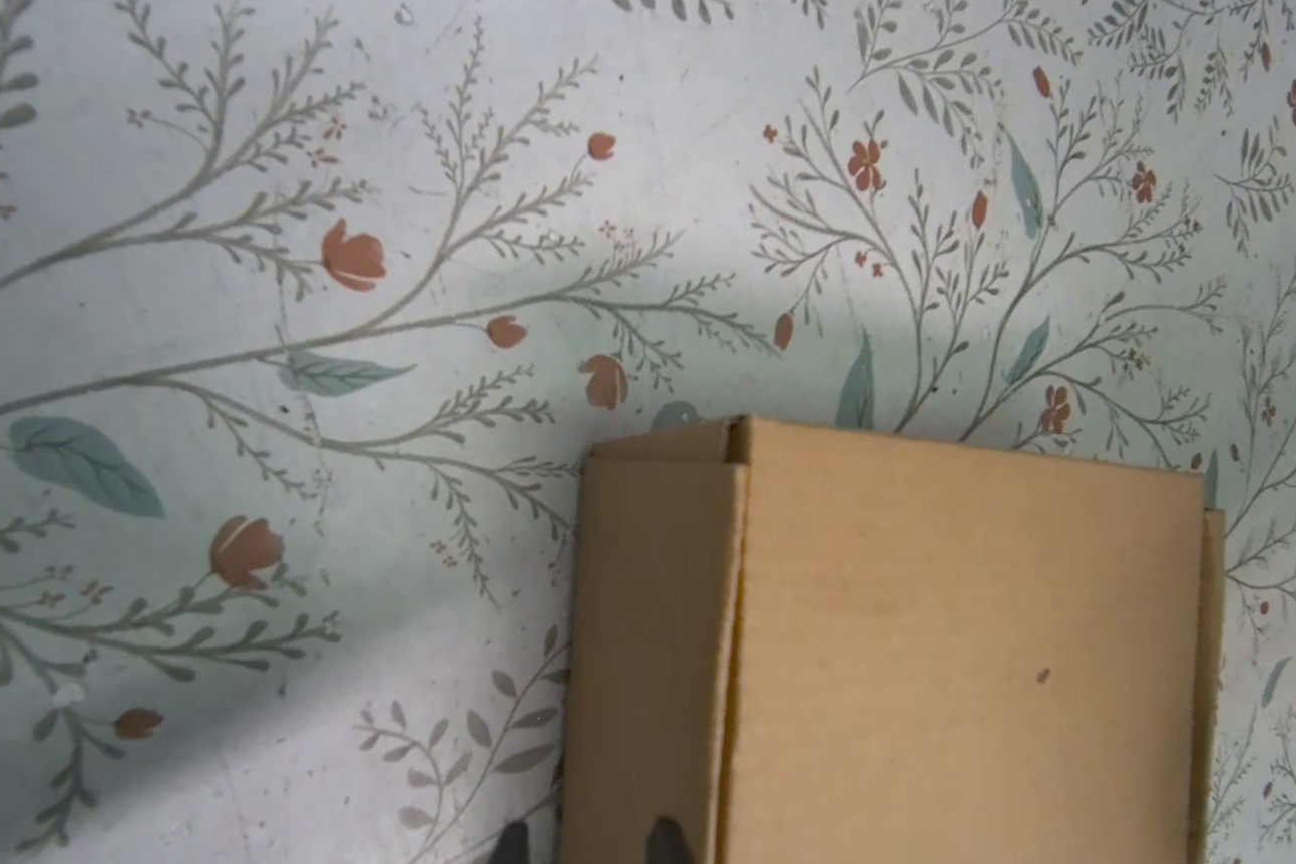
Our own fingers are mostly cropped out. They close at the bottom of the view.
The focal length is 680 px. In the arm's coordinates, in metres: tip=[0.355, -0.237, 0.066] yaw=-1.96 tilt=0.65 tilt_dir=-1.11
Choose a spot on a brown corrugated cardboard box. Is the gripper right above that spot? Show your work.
Brown corrugated cardboard box: at (897, 639)
Where the gripper would land: (481, 739)
Error right in the picture ≈ 0.055 m
Error up in the picture ≈ 0.024 m
Picture right, in the arm's axes = (cos(yaw), sin(yaw)) = (cos(-1.96), sin(-1.96)) = (-0.379, -0.925)
Picture up, in the arm's axes = (-sin(yaw), cos(yaw)) = (0.925, -0.379)
Move = error right × picture right + error up × picture up = 0.055 × (-0.379, -0.925) + 0.024 × (0.925, -0.379) = (0.001, -0.060) m
Goal = tip + move = (0.355, -0.237) + (0.001, -0.060) = (0.356, -0.297) m
Length of the move = √(0.001² + (-0.060)²) = 0.060 m
Lined up (within 0.02 m)? 0.060 ≥ 0.02, so no
